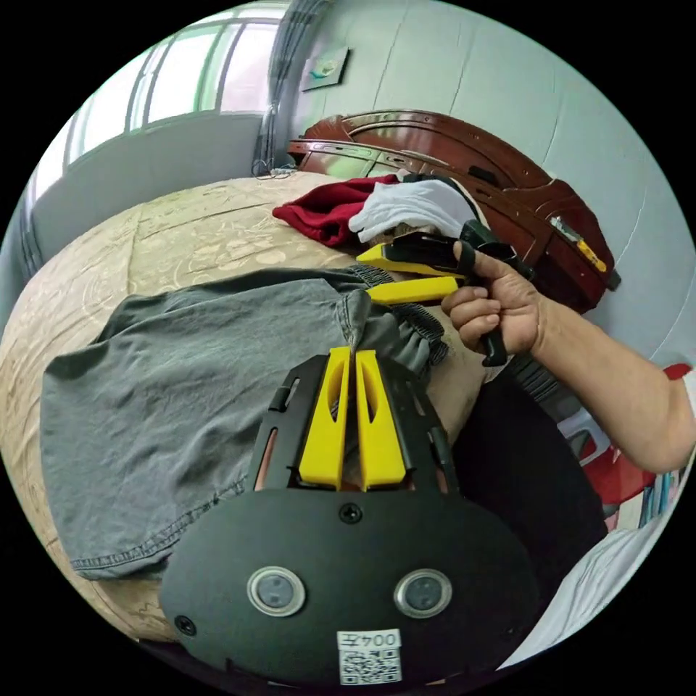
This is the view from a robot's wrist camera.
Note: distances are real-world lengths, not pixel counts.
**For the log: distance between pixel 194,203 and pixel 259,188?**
395mm

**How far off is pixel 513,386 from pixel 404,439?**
357mm

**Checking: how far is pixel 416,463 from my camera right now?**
65mm

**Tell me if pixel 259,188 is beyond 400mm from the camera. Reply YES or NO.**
YES

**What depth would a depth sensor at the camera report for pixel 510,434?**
232mm

